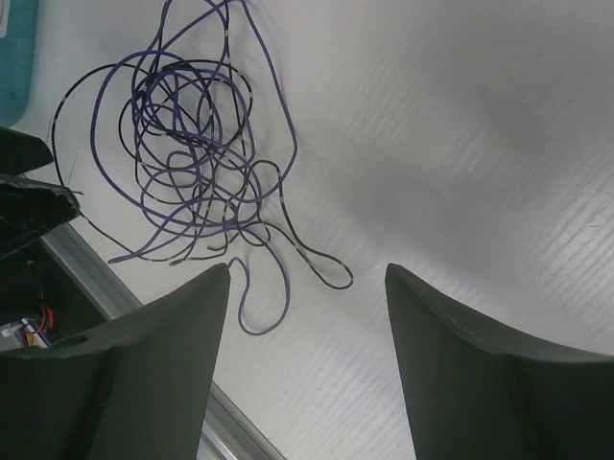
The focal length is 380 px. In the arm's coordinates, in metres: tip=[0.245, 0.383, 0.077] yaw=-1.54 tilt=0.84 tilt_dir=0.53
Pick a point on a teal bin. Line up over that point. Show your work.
Teal bin: pixel (13, 57)
Spot straight below the gripper: (365, 243)
Offset right in the image ~ -0.285 m
Offset up in the image ~ 0.127 m
Image right, in the arm's axes = (cos(yaw), sin(yaw)) = (cos(-1.54), sin(-1.54)) = (0.031, -1.000)
Image up, in the arm's axes = (-sin(yaw), cos(yaw)) = (1.000, 0.031)
Move = offset right * image right + offset up * image up = -0.285 * (0.031, -1.000) + 0.127 * (1.000, 0.031) = (0.118, 0.289) m
Target = tip + move = (0.245, 0.383) + (0.118, 0.289) = (0.363, 0.672) m
Distance to move = sqrt(0.118**2 + 0.289**2) = 0.312 m
Lined up before moving (within 0.02 m)? 0.312 >= 0.02, so no
